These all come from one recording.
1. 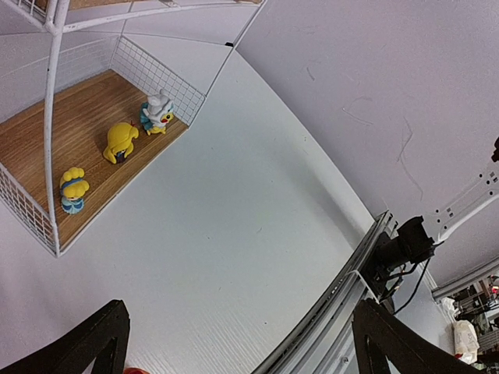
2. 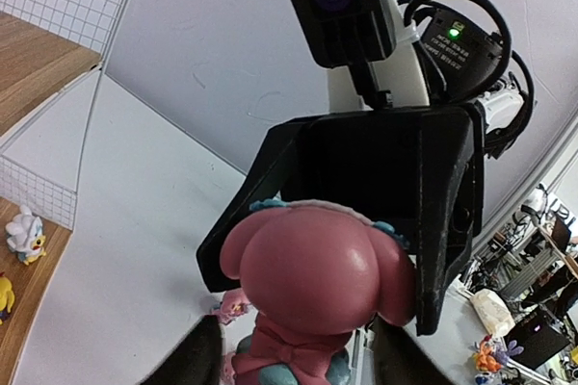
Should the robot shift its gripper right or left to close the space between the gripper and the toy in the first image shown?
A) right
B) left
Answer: B
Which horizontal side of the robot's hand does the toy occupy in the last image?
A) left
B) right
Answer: A
